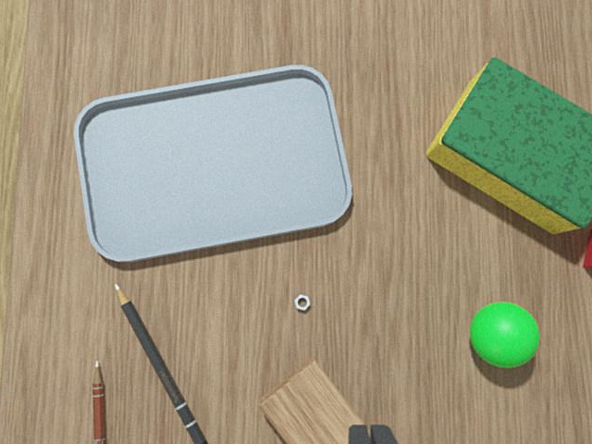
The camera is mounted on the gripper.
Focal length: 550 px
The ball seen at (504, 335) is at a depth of 35.6 centimeters.
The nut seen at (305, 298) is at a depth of 38.7 centimeters.
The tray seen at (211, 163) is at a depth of 39.9 centimeters.
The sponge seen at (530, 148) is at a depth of 37.6 centimeters.
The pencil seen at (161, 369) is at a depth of 37.2 centimeters.
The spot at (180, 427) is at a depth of 37.5 centimeters.
